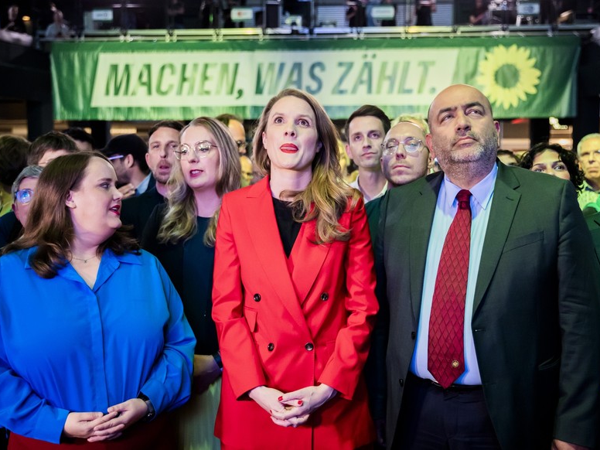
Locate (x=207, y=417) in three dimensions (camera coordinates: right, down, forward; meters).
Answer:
(-0.38, 0.78, 2.69)

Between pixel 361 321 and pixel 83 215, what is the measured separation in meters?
1.03

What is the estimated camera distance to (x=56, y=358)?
7.04ft

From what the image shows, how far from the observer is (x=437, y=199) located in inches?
92.2

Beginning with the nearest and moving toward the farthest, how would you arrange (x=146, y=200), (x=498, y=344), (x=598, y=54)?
(x=498, y=344) < (x=146, y=200) < (x=598, y=54)

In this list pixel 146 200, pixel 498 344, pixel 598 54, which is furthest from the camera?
pixel 598 54

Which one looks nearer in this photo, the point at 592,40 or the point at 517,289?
the point at 517,289

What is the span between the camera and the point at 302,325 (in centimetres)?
221

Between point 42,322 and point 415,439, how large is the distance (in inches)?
50.8

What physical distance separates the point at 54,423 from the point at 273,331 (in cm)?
76

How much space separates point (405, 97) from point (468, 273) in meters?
6.79

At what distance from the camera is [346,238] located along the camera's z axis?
2.28 metres

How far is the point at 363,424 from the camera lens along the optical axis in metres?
2.32

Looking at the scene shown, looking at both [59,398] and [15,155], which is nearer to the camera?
[59,398]

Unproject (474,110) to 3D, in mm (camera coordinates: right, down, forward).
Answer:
(594, -389, 2263)

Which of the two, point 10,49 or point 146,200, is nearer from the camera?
point 146,200

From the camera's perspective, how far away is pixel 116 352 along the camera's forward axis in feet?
7.30

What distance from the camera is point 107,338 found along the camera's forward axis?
2.21 metres

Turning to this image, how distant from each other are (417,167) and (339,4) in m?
7.47

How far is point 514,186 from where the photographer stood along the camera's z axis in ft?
7.24

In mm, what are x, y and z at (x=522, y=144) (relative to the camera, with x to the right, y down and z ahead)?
(4454, -1619, 13317)

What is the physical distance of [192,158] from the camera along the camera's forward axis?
2.91 metres

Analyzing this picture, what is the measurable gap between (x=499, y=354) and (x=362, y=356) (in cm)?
45
